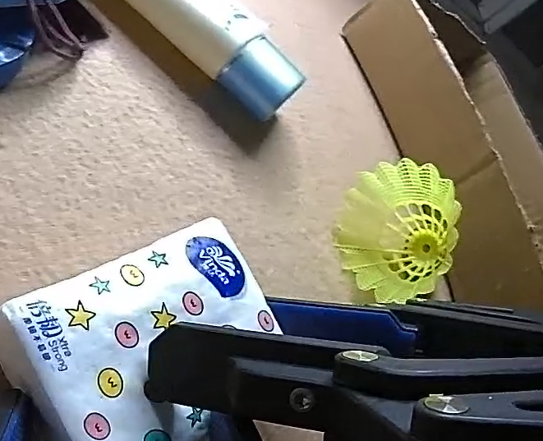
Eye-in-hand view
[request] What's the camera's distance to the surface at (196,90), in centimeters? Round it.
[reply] I'd say 24 cm.
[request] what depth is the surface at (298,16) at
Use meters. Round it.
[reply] That's 0.36 m.
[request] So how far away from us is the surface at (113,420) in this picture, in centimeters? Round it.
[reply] It's 11 cm away.
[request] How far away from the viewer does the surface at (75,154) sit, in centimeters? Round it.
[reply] Looks like 18 cm.
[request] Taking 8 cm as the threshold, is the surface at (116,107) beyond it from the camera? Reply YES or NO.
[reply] YES
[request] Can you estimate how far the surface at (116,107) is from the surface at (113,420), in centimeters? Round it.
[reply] ~14 cm
